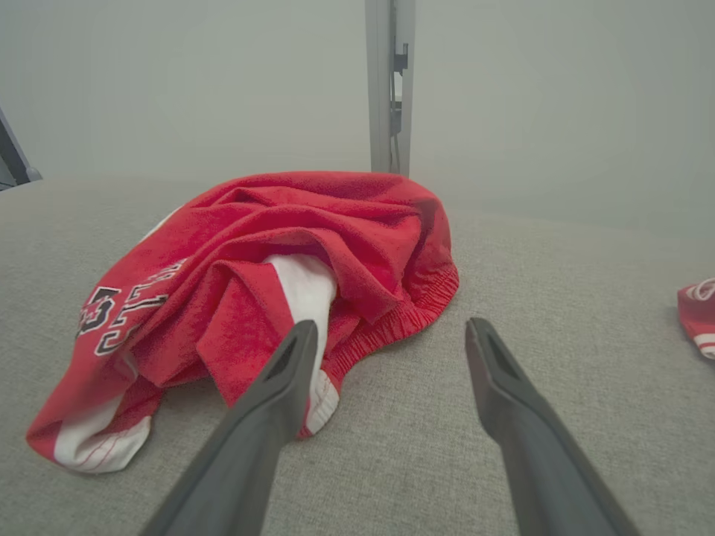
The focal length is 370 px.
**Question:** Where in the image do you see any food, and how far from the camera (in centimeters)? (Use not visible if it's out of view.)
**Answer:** not visible

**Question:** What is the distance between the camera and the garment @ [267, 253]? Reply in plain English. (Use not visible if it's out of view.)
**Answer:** I'd say 16.9 cm.

